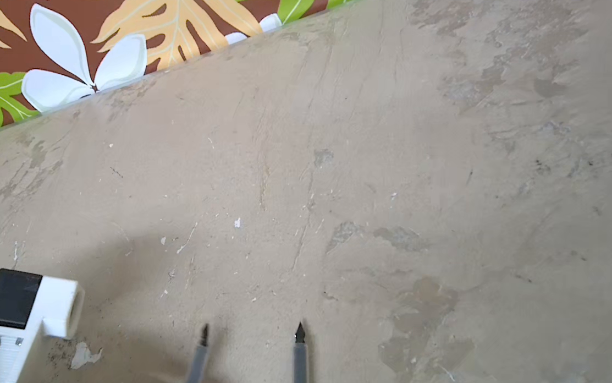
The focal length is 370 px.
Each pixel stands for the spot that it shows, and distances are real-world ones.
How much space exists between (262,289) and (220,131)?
16.8cm

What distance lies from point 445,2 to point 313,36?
117 mm

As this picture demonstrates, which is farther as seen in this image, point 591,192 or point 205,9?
point 205,9

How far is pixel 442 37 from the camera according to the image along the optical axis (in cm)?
35.6

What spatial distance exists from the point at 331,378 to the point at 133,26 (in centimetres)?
43.9

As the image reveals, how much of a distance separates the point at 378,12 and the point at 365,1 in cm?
2.3

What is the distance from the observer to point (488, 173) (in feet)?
0.899

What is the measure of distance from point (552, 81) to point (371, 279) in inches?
7.11

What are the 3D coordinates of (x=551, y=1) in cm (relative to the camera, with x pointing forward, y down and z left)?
(34.6, -13.1, -18.0)

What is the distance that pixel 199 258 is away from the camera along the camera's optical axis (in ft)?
0.947

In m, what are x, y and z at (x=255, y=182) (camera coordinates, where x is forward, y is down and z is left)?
(0.319, -0.005, 0.045)

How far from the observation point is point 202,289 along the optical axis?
0.272m

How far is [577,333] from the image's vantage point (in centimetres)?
21.2

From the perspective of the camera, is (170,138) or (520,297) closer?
(520,297)

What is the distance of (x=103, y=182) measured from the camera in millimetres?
372

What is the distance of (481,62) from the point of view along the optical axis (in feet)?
1.080

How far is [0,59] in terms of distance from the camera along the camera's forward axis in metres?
0.465

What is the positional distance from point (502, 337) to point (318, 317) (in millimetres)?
100

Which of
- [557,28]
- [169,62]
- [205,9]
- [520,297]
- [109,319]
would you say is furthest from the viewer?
[169,62]

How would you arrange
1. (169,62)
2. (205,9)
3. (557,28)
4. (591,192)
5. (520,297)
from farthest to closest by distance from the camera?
(169,62) > (205,9) > (557,28) > (591,192) > (520,297)

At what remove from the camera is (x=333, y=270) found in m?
0.259

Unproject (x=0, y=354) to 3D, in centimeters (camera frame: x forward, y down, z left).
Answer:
(16.7, 8.3, 16.7)

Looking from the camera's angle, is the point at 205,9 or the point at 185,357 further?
the point at 205,9
